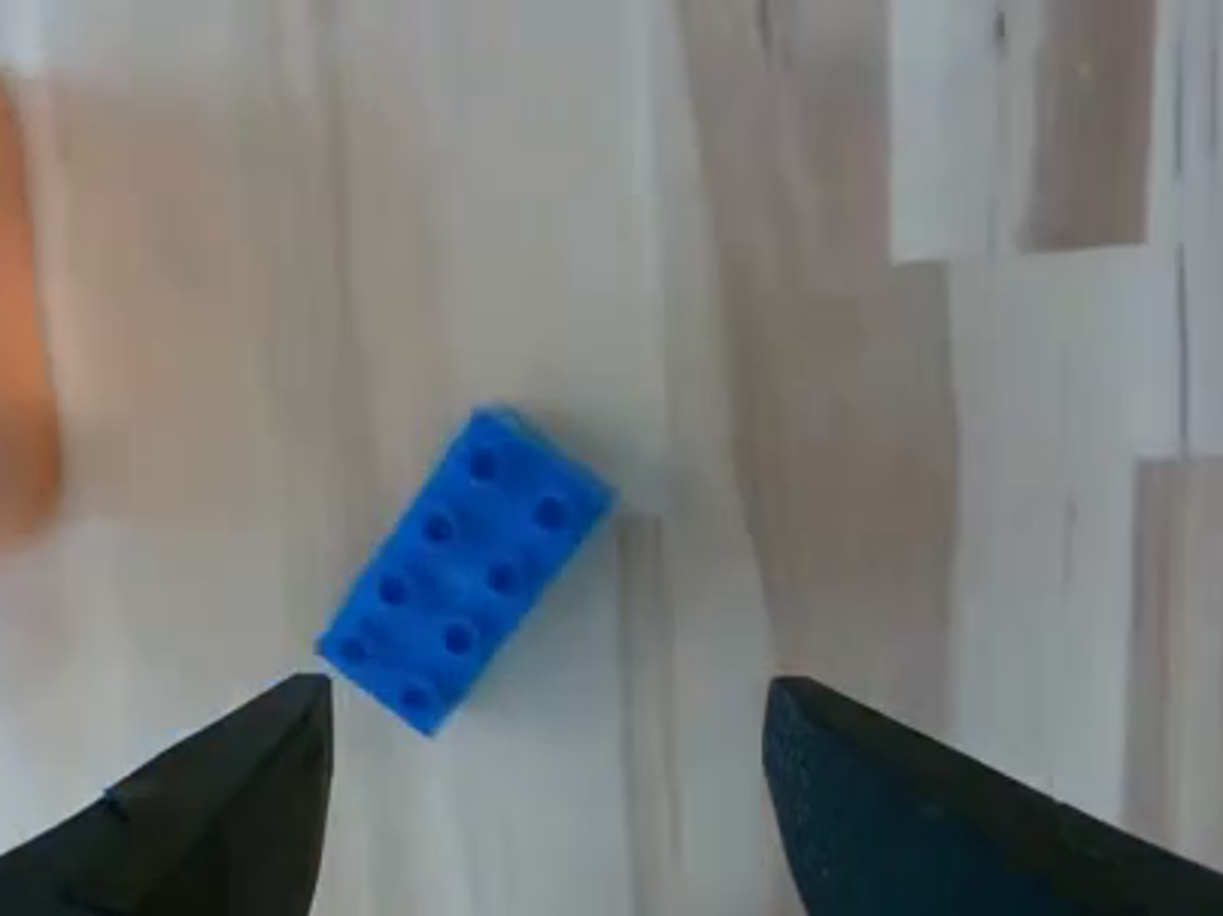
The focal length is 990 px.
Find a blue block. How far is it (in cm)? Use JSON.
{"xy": [508, 511], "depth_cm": 20.3}
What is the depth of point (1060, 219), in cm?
18.7
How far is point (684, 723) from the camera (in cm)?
22.5
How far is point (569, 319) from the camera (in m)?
0.212
